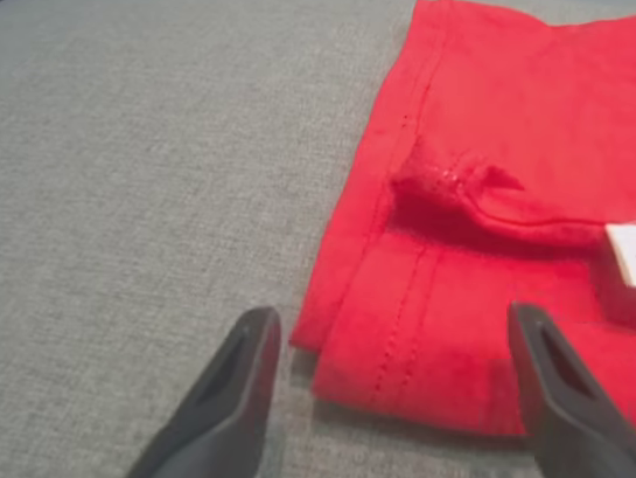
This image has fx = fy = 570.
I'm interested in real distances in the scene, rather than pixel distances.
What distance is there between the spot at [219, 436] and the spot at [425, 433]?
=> roughly 64 mm
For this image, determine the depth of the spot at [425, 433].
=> roughly 126 mm
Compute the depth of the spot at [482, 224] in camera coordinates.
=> roughly 142 mm
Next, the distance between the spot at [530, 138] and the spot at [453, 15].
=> roughly 100 mm
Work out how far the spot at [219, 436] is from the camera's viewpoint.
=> roughly 77 mm
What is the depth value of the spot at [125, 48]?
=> roughly 280 mm
